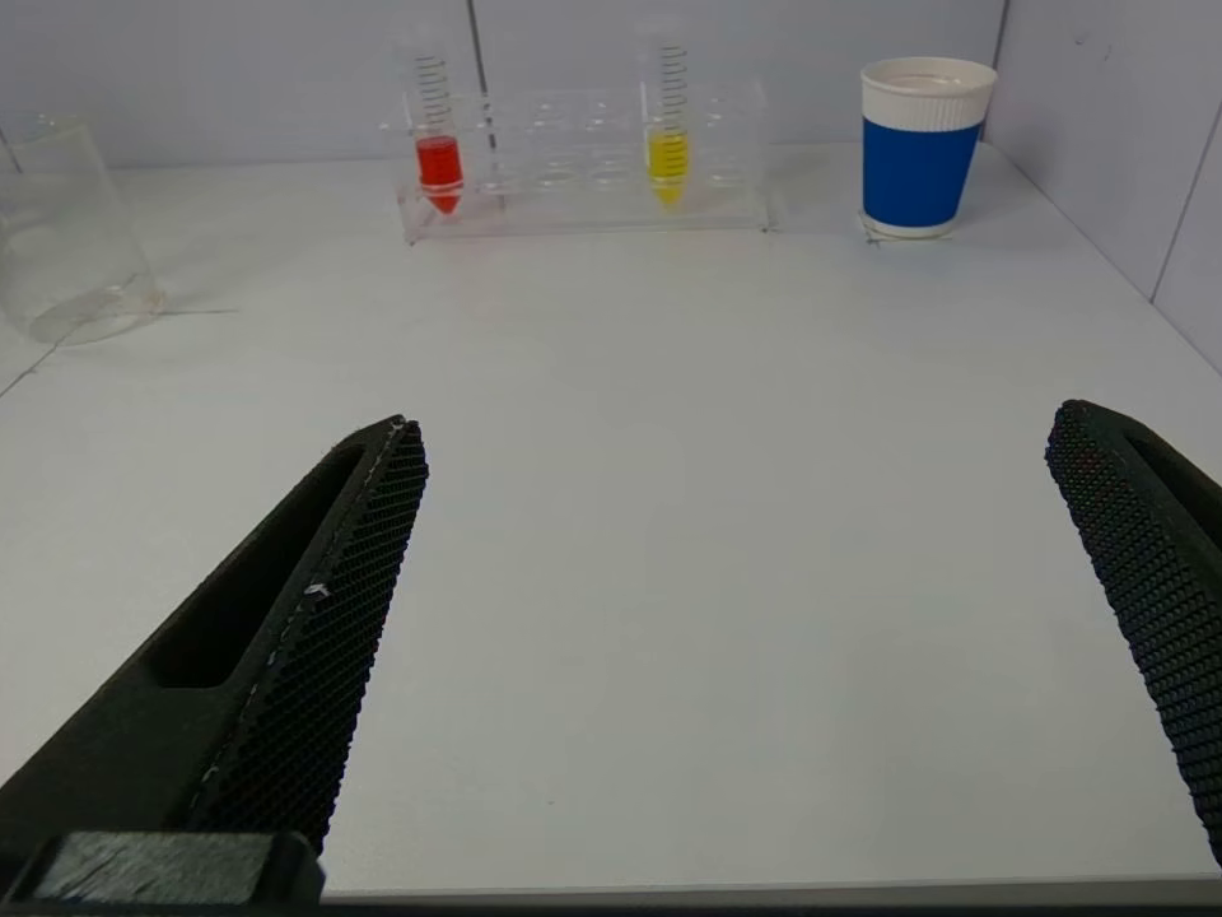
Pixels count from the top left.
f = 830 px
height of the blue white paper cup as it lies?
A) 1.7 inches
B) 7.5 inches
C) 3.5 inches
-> C)
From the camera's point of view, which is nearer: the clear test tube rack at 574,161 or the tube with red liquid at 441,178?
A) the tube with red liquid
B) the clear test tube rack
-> A)
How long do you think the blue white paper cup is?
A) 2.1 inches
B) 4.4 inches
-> B)
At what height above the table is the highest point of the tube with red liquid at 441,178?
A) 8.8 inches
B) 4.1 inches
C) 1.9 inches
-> B)
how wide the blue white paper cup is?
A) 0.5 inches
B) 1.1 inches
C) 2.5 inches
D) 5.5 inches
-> C)
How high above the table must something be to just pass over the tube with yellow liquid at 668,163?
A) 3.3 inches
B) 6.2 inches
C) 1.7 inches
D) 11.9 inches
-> A)
